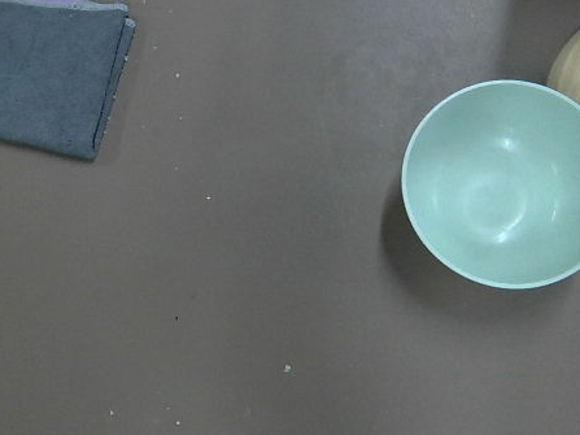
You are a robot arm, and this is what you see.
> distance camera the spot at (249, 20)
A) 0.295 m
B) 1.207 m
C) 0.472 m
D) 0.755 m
C)
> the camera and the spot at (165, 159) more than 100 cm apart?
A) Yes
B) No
B)
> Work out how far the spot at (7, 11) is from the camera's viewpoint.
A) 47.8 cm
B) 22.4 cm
A)
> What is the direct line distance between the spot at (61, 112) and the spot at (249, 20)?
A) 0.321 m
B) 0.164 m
B)
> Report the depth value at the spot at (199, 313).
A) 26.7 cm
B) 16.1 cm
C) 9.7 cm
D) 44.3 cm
D)
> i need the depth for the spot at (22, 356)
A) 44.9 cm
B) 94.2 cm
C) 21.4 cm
A)
